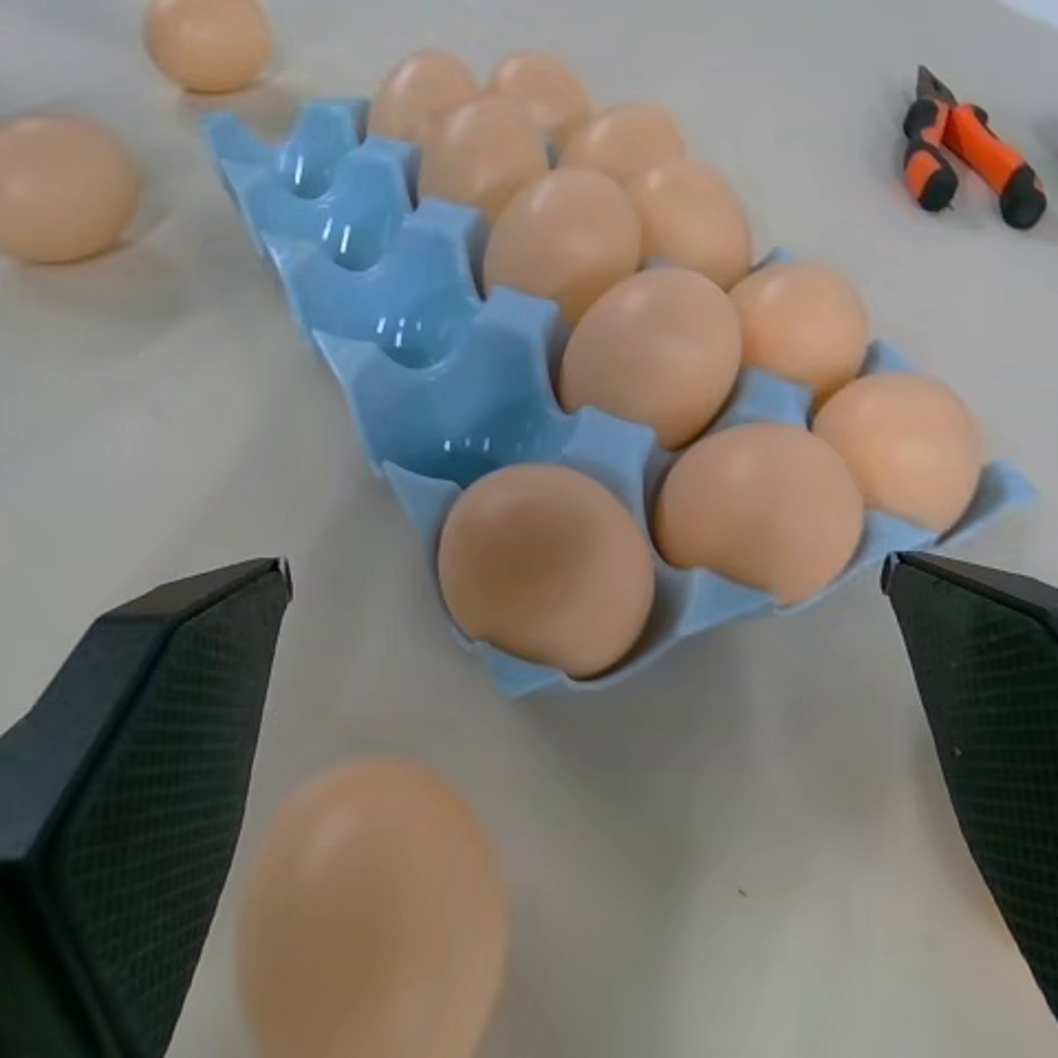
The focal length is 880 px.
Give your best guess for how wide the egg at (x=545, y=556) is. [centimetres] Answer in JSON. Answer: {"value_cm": 4.4}
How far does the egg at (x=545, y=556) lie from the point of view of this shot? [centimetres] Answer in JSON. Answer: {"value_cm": 16.5}
